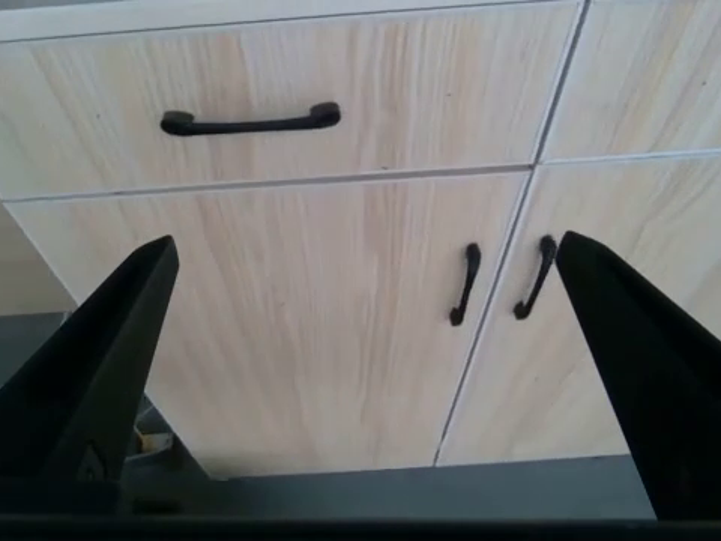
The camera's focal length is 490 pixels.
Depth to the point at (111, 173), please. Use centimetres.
About 43.4 cm.
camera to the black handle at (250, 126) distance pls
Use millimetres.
About 394 mm.
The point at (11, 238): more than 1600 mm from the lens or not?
No.
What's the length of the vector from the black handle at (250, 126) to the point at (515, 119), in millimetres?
About 219 mm.
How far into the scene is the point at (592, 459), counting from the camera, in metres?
About 1.140 m.
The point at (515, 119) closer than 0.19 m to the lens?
No.
